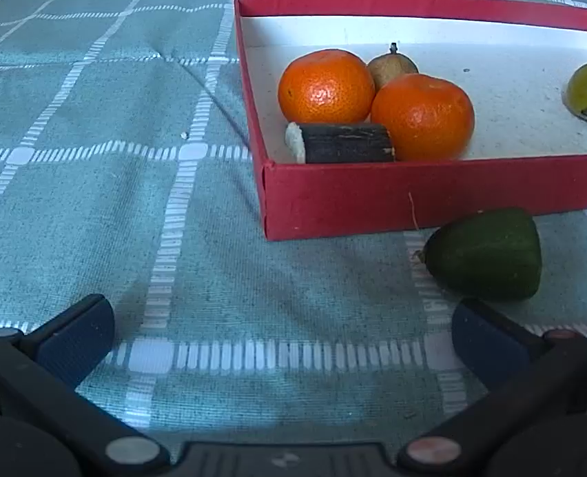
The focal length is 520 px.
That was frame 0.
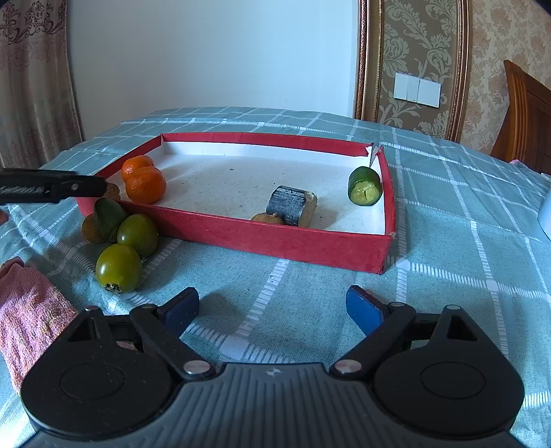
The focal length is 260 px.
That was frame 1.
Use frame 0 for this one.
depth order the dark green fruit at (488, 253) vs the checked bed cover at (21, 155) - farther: checked bed cover
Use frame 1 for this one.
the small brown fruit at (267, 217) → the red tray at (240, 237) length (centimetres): 2.3
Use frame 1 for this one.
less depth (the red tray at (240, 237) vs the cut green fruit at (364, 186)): red tray
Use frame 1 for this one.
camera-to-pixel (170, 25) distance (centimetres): 68.0
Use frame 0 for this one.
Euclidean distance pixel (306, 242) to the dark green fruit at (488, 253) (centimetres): 6.5
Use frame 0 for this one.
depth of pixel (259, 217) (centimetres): 19.5
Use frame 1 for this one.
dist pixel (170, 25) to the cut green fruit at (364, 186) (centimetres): 97.2
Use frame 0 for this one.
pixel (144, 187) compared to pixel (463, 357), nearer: pixel (463, 357)
